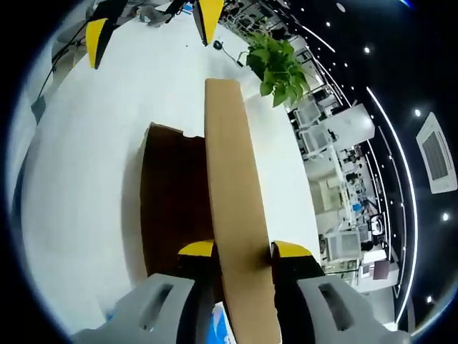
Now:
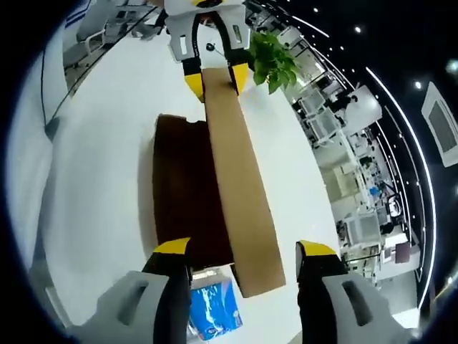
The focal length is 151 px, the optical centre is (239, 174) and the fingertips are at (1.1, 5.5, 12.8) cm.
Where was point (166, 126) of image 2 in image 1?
[158, 137]
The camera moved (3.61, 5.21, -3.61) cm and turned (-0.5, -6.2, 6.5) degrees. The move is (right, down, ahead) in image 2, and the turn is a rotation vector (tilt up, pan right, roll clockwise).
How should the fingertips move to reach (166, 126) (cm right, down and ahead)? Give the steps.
Match in image 1: (158, 137)
Lens distortion: too large to triangulate
Depth by eye ≈ 25.1 cm
Right of the camera ≈ -13.8 cm
Down from the camera ≈ -9.0 cm
Offset = (right, down, depth) − fingertips = (-13.8, -9.0, 25.1) − (1.1, 5.5, 12.8) = (-14.9, -14.5, 12.3) cm
Between the fingers? no
